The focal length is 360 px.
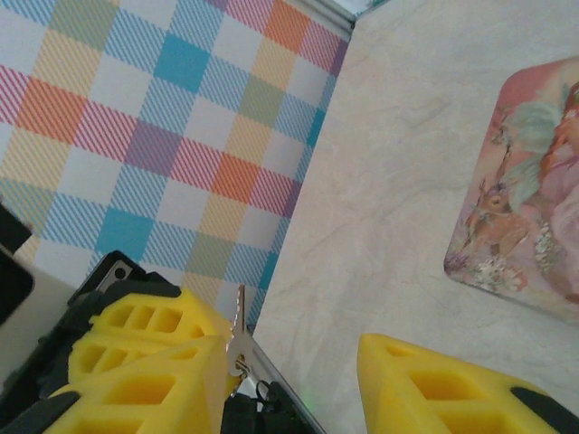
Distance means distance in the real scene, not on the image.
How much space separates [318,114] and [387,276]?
19.09 inches

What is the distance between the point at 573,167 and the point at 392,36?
477 millimetres

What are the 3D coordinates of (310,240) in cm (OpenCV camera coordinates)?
(4.6, 4.1, 65.0)

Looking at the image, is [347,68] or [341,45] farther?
[341,45]

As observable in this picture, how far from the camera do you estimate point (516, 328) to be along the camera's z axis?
0.310 meters

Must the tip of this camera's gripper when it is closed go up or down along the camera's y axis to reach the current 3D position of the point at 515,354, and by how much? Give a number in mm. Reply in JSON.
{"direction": "down", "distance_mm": 83}

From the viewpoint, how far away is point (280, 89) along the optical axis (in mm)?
778

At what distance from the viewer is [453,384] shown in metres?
0.070

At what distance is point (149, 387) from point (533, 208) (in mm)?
267

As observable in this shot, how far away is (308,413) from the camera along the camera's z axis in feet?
1.689

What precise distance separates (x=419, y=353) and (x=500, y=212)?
23.0 cm

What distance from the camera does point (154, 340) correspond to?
128 mm

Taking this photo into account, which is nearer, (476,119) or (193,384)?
(193,384)

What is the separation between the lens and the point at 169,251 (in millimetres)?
720

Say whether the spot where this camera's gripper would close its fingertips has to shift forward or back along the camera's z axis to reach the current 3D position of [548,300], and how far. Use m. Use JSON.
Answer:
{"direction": "forward", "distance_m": 0.127}

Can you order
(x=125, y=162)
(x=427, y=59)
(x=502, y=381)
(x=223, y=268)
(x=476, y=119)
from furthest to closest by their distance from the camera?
1. (x=223, y=268)
2. (x=125, y=162)
3. (x=427, y=59)
4. (x=476, y=119)
5. (x=502, y=381)

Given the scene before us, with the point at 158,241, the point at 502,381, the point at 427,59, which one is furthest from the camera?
the point at 158,241

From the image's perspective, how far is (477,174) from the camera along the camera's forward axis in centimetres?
28.9

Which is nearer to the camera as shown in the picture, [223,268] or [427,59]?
[427,59]

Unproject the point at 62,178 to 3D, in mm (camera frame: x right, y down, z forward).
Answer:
(-396, -71, 627)

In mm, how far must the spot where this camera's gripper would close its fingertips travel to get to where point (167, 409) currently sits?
40

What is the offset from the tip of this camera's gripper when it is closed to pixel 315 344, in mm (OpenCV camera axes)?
(45, 161, 457)

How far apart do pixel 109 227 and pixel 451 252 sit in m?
0.602

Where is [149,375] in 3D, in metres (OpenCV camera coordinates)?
(-0.027, 0.032, 0.071)

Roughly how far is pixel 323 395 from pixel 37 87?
0.676 metres

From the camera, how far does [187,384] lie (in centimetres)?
6.6

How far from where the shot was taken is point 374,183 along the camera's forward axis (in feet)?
1.768
